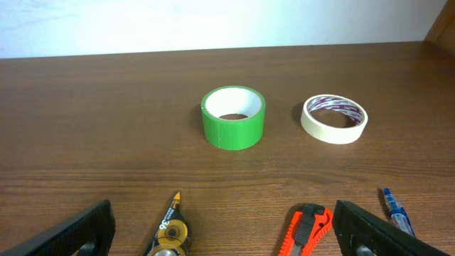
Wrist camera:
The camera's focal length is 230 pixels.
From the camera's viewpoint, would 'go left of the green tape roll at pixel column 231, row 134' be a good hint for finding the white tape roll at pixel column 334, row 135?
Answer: No
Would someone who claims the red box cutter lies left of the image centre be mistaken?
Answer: Yes
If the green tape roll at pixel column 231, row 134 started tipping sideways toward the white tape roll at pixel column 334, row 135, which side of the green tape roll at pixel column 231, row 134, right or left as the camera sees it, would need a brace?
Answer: Right
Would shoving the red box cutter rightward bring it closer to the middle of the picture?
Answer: No
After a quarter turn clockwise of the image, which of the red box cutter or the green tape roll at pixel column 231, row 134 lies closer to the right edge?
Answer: The green tape roll
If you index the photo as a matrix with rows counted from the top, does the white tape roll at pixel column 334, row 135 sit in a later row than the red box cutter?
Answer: No
